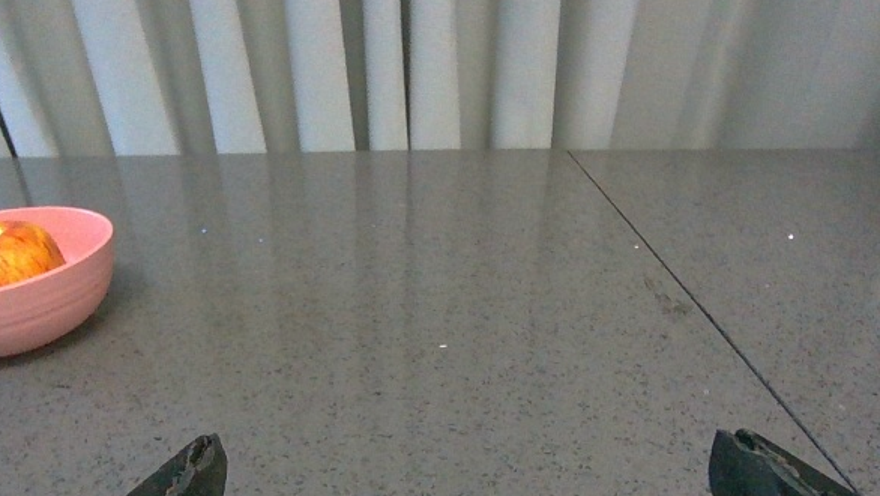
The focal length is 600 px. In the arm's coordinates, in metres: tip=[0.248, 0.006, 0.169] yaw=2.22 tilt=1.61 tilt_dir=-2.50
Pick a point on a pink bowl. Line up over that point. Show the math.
Pink bowl: at (14, 319)
Spot straight below the gripper: below the picture
Offset right in the picture ~ -0.209 m
Offset up in the picture ~ 0.191 m
Picture right, in the arm's axes = (cos(yaw), sin(yaw)) = (cos(2.22), sin(2.22)) = (-0.605, 0.797)
Picture up, in the arm's axes = (-sin(yaw), cos(yaw)) = (-0.797, -0.605)
Move = offset right * picture right + offset up * picture up = -0.209 * (-0.605, 0.797) + 0.191 * (-0.797, -0.605) = (-0.026, -0.282) m
New position = tip + move = (0.248, 0.006) + (-0.026, -0.282) = (0.222, -0.276) m
Distance to move = sqrt((-0.026)**2 + (-0.282)**2) = 0.283 m
Already lined up (within 0.02 m)? 0.283 >= 0.02, so no
